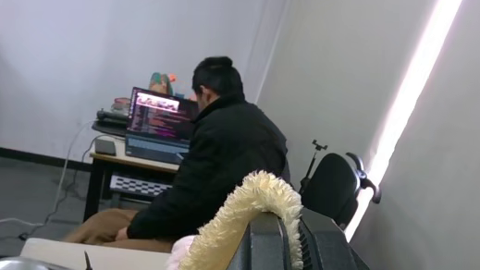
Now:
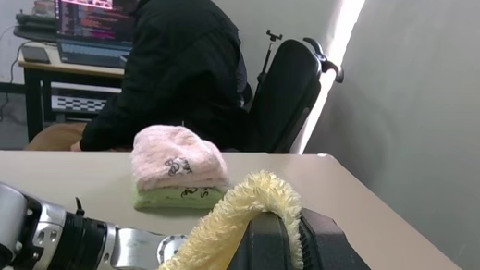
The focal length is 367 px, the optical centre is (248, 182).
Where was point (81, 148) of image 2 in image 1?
[127, 235]
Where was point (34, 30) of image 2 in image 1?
[109, 125]
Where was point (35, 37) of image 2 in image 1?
[109, 131]
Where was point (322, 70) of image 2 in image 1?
[361, 187]
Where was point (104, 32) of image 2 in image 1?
[166, 131]
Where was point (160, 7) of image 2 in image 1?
[217, 120]
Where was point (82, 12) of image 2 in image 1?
[151, 113]
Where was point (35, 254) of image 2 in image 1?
moved
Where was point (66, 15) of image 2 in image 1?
[137, 115]
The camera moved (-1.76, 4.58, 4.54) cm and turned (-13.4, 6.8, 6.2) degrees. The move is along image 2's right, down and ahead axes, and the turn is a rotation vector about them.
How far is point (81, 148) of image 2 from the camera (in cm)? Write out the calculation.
Match in image 1: (127, 235)
Lens distortion: small
Corrected for the turn = (127, 235) rotated by (13.4, -6.8, -6.2) degrees = (80, 165)
Shift in y = 165 - 148 = 17 px
Pixels from centre = 165 - 182 = -17 px
Depth = (focal length * move down - pixels from centre * move ahead) / shift = (367 * 4.58 - (-17) * 4.54) / 17 = (1680.86 - (-77.18)) / 17 = 1758.04 / 17 = 103.4 cm
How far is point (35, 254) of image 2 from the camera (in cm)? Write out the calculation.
Match in image 1: it moved, so can't triangulate
Estimated depth ≈ 30.7 cm
